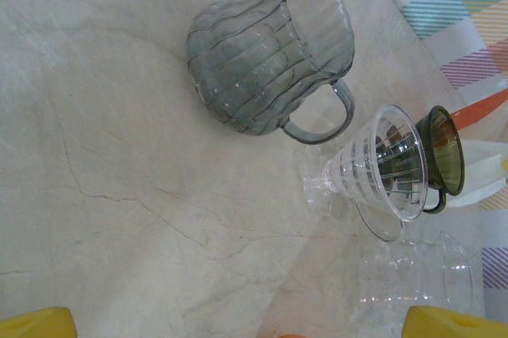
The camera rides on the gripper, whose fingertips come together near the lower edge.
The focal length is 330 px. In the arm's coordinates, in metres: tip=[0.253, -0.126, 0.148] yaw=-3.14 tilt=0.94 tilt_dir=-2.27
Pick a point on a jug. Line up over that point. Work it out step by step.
Jug: at (261, 53)
Spot straight below the gripper: (87, 298)
Offset right in the image: about 0.071 m
Offset up in the image: about 0.152 m
Image right, in the arm's axes = (cos(yaw), sin(yaw)) = (cos(-3.14), sin(-3.14)) = (-1.000, -0.002)
Image up, in the arm's axes = (-sin(yaw), cos(yaw)) = (0.002, -1.000)
Move = offset right * image right + offset up * image up = 0.071 * (-1.000, -0.002) + 0.152 * (0.002, -1.000) = (-0.071, -0.152) m
New position = tip + move = (0.253, -0.126) + (-0.071, -0.152) = (0.182, -0.278) m
Distance to move = sqrt((-0.071)^2 + (-0.152)^2) = 0.168 m
Lined up already (within 0.02 m)? 0.168 >= 0.02, so no
